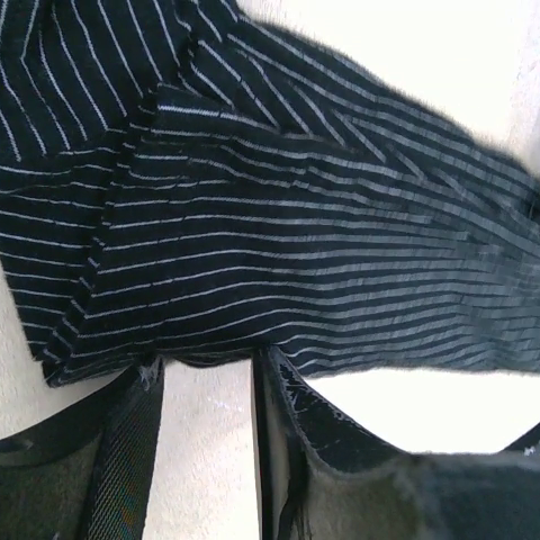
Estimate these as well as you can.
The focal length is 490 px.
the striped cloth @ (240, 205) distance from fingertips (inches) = 1.8
